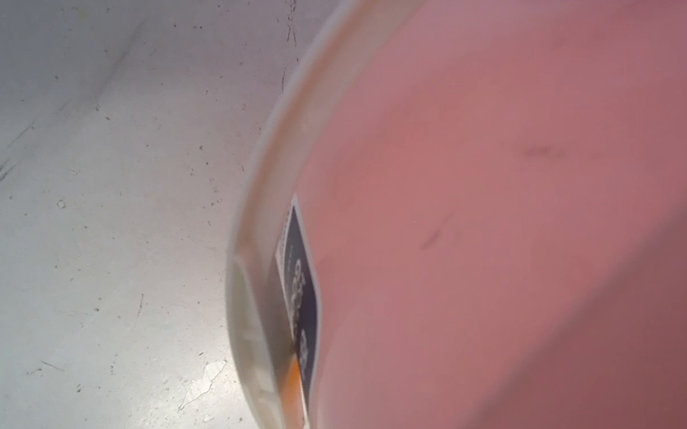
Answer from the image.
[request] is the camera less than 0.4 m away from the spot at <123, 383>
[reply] yes
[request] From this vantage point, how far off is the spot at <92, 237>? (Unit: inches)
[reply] 8.8 in, roughly.
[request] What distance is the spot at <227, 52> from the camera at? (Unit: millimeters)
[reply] Depth: 248 mm.
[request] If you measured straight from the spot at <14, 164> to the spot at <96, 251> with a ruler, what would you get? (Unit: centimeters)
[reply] Around 5.7 cm.
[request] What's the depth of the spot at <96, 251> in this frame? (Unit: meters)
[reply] It's roughly 0.224 m from the lens.
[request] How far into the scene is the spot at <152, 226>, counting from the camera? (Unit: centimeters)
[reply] About 23.5 cm.
